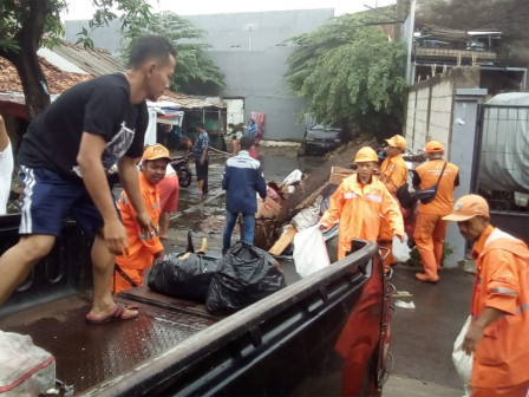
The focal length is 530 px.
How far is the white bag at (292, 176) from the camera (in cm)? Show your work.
Endpoints: (283, 184), (300, 170)
True span ≈ 39.0 cm
Span in the image = √((300 − 283)² + (184 − 170)²) = 22 px
Distance = focal length × true span ÷ span in the image = 530 × 39.0 ÷ 22 = 939.5 cm
